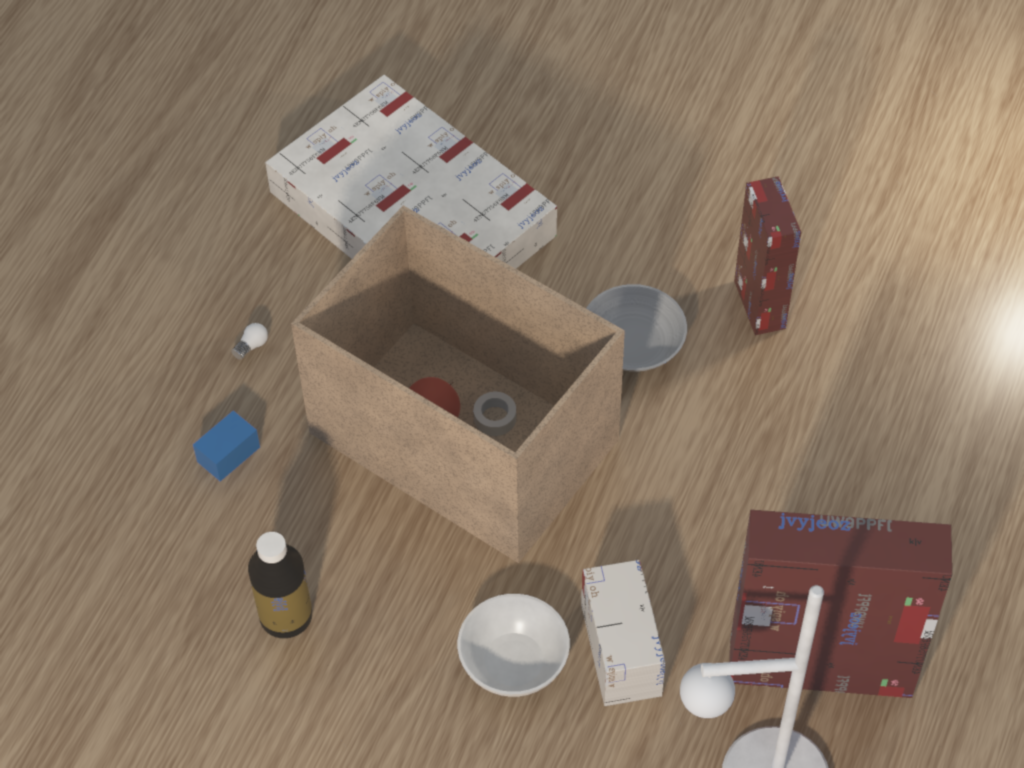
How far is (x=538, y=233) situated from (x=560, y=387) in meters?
0.238

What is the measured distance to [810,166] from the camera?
271.5cm

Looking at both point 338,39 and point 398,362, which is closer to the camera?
point 398,362

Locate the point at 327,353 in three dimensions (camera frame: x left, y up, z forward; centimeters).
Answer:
(19.9, 3.3, 231.5)

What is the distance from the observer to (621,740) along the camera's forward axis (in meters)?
2.278

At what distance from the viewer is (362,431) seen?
7.889 ft

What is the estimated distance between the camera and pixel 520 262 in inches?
103.46

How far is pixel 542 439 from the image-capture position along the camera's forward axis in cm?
225.6

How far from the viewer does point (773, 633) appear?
220.8 cm

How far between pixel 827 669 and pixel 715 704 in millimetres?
277

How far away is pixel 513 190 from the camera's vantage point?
262.2 cm

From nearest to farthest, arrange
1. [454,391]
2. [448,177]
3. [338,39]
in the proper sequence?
[454,391] → [448,177] → [338,39]

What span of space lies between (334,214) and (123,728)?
0.684 m

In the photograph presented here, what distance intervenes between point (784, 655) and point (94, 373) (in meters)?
0.891

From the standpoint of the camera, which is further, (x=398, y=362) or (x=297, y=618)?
(x=398, y=362)

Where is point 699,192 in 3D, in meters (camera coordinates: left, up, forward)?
(-0.236, 0.241, 2.693)

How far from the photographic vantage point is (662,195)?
2.691 metres
